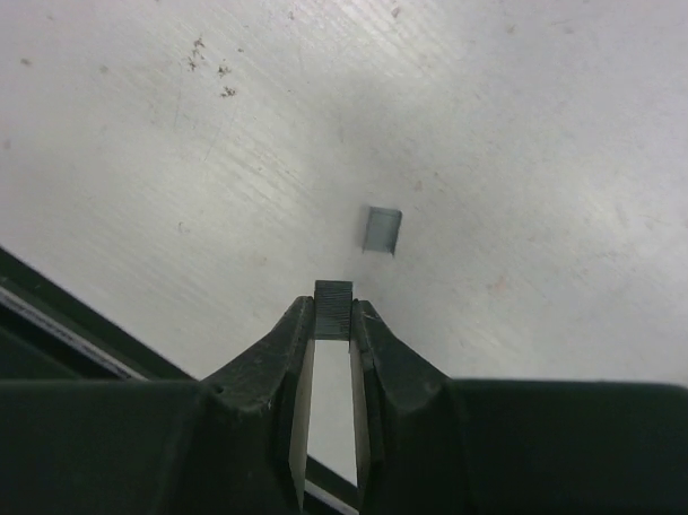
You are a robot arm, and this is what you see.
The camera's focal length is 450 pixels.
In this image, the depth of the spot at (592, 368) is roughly 0.20 m.
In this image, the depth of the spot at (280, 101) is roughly 0.16 m.
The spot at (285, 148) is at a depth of 0.17 m.
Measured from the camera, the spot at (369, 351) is 0.10 m away.
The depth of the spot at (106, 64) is 0.16 m.
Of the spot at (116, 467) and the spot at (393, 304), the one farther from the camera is the spot at (393, 304).
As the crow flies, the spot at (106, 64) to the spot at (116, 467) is 0.17 m.
